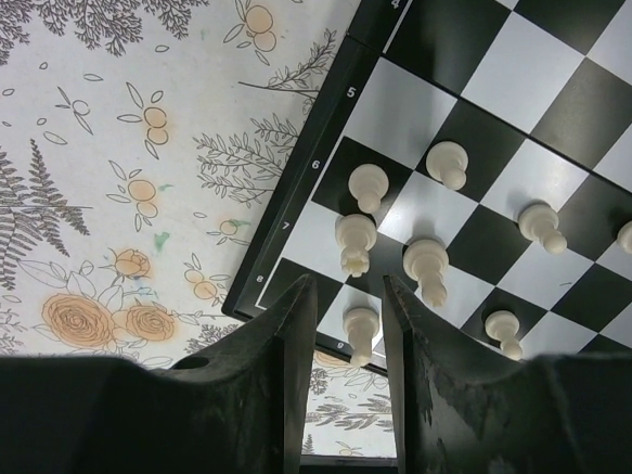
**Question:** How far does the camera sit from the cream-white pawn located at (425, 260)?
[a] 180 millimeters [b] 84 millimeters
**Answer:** a

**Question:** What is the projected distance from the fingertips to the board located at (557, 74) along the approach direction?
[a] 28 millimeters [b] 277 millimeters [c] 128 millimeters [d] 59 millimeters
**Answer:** d

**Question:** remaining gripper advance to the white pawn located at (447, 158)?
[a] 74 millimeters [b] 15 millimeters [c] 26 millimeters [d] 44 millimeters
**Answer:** d

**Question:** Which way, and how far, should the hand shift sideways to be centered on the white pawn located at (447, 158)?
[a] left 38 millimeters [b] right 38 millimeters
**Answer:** b

